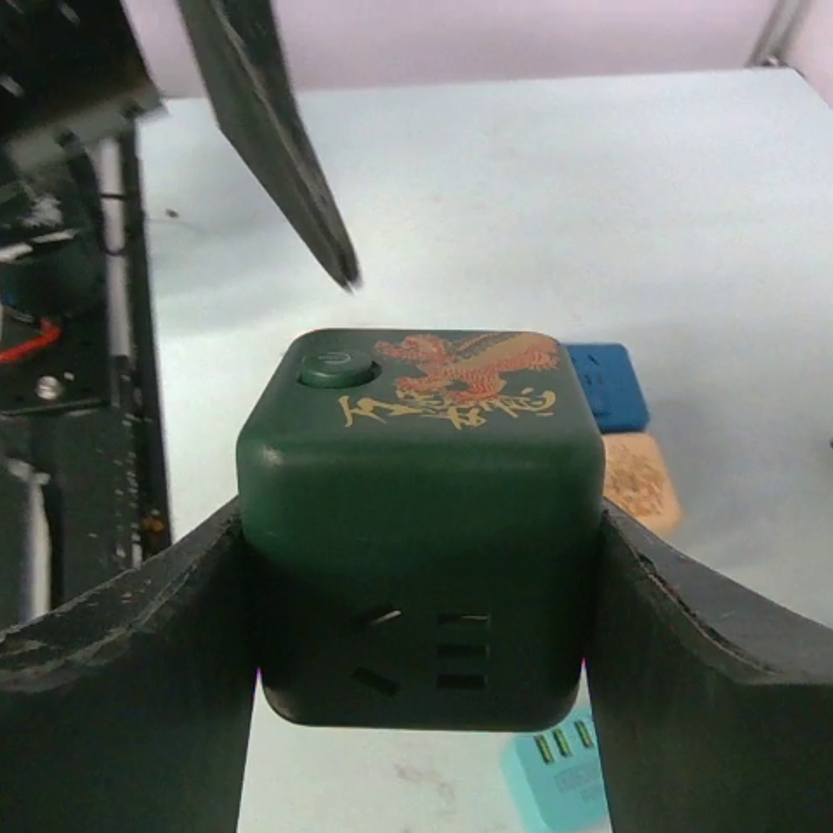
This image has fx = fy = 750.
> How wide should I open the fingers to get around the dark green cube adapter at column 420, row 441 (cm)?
5.4 centimeters
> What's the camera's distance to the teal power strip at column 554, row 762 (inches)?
14.0 inches
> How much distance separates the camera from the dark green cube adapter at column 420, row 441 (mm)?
109 millimeters
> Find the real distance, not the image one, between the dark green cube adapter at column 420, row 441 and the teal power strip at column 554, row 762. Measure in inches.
11.8 inches
